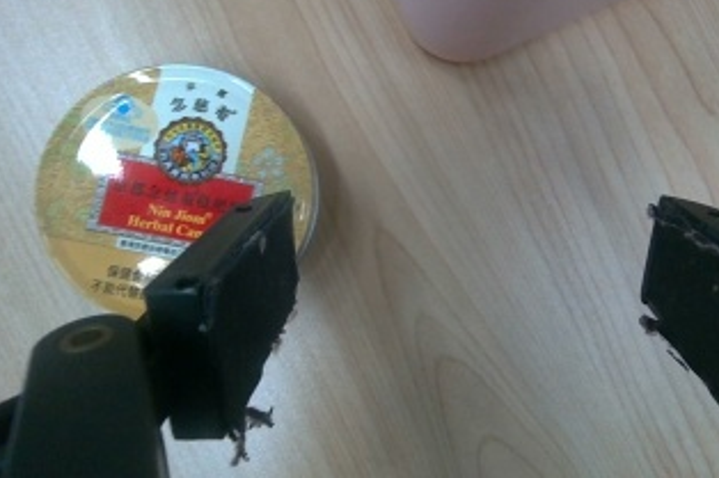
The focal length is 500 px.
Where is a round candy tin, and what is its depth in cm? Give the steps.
Location: (177, 142)
Endpoints: (41, 230), (295, 131)
Apparent span = sqrt((295 - 41)^2 + (230 - 131)^2) = 273 px
Actual span ≈ 6.9 cm
Distance from the camera = focal length * actual span / apparent span = 500 * 6.9 / 273 = 12.6 cm
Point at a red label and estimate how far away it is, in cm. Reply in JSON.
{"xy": [156, 206], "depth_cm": 13.0}
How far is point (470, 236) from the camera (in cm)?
16.5
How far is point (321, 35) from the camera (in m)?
0.163
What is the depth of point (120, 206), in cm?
12.9
